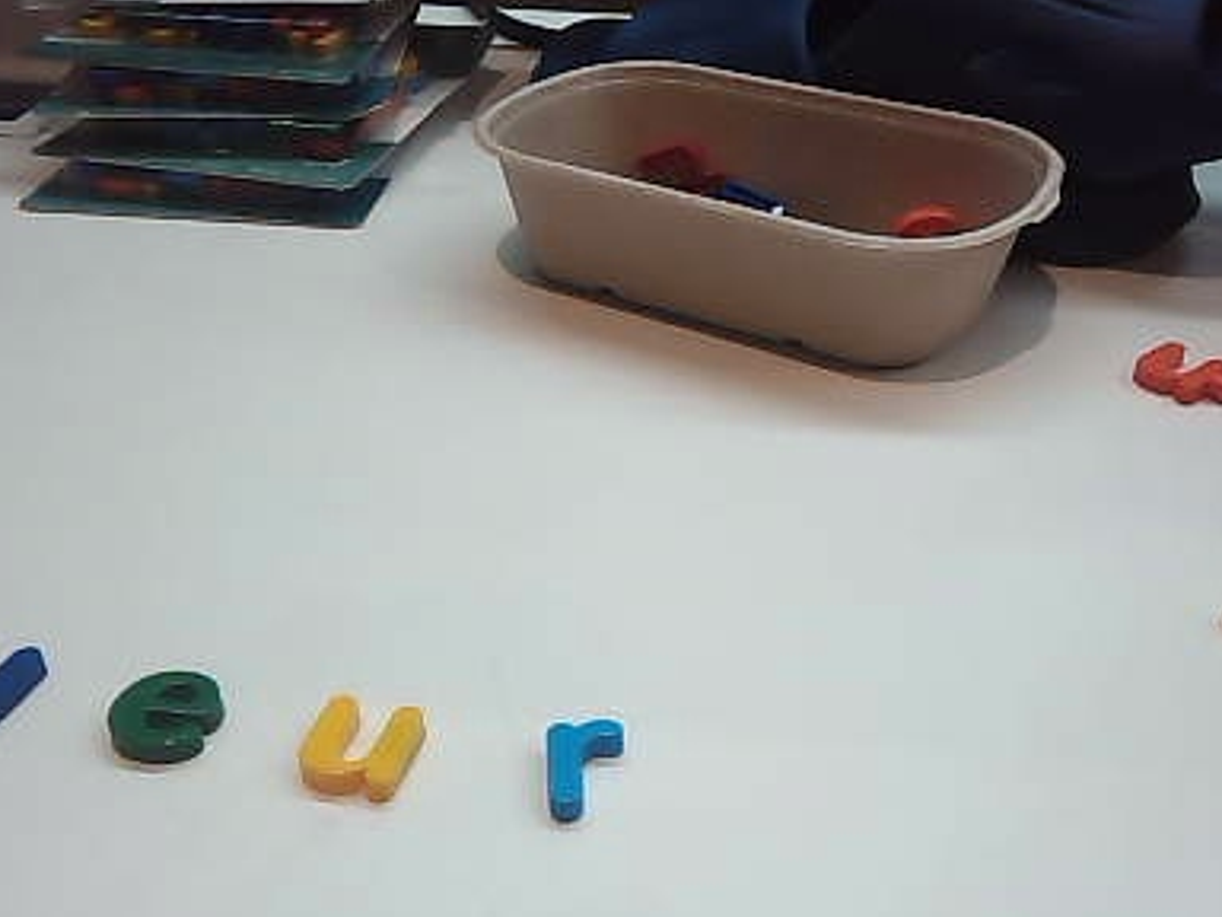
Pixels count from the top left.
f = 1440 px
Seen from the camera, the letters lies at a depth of 31.0 centimeters.
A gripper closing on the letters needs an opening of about 2.4 centimeters.
